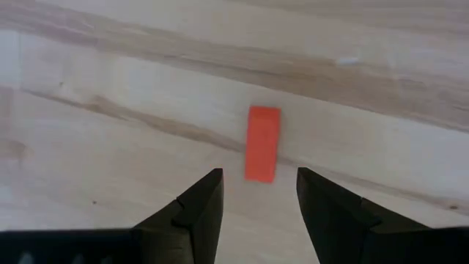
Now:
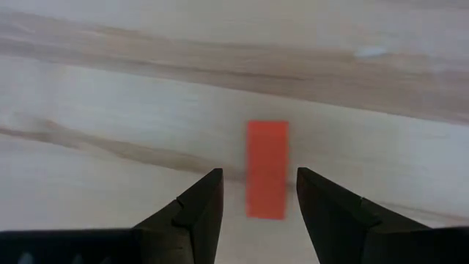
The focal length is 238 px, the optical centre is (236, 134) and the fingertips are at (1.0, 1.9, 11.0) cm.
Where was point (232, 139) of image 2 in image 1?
[237, 119]
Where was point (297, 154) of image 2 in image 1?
[287, 134]
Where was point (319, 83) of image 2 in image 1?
[307, 81]
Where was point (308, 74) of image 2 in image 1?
[299, 74]
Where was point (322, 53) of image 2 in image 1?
[311, 58]
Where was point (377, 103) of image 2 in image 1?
[351, 100]
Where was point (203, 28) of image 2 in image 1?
[221, 32]
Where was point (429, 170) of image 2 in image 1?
[391, 155]
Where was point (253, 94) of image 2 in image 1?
[255, 86]
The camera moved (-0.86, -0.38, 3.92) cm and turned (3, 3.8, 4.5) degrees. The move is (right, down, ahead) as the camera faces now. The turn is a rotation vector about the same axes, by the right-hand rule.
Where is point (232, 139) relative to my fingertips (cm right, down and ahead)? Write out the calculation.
Match in image 1: (237, 119)
Lens distortion: small
With the camera's turn undone = (237, 119) rotated by (-3, -3.8, -4.5) degrees = (221, 132)
Shift in x = 221 - 232 = -11 px
Pixels from centre = 221 - 236 = -15 px
Depth = (focal length · move right - pixels from centre · move ahead) / shift = (238 · (-0.86) - (-15) · 3.92) / (-11) = (-204.68 - (-58.8)) / (-11) = -145.88 / (-11) = 13.3 cm
Right of the camera = (x - centre x) · depth / focal length = (232 - 236) · 13.3 / 238 = -0.2 cm
Down from the camera = (y - centre y) · depth / focal length = (139 - 134) · 13.3 / 238 = 0.3 cm
Offset = (right, down, depth) - fingertips = (-0.2, 0.3, 13.3) - (1.0, 1.9, 11.0) = (-1.2, -1.6, 2.3) cm
Is that point where the fingertips would close? no
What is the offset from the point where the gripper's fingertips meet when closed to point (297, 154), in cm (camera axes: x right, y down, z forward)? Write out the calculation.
Match in image 1: (287, 134)
Lens distortion: small
With the camera's turn undone = (287, 134) rotated by (-3, -3.8, -4.5) degrees = (271, 143)
Shift in x = 271 - 297 = -26 px
Pixels from centre = 271 - 236 = 35 px
Depth = (focal length · move right - pixels from centre · move ahead) / shift = (238 · (-0.86) - 35 · 3.92) / (-26) = (-204.68 - 137.2) / (-26) = -341.88 / (-26) = 13.1 cm
Right of the camera = (x - centre x) · depth / focal length = (297 - 236) · 13.1 / 238 = 3.4 cm
Down from the camera = (y - centre y) · depth / focal length = (154 - 134) · 13.1 / 238 = 1.1 cm
Offset = (right, down, depth) - fingertips = (3.4, 1.1, 13.1) - (1.0, 1.9, 11.0) = (2.4, -0.8, 2.1) cm
Is that point where the fingertips would close? no
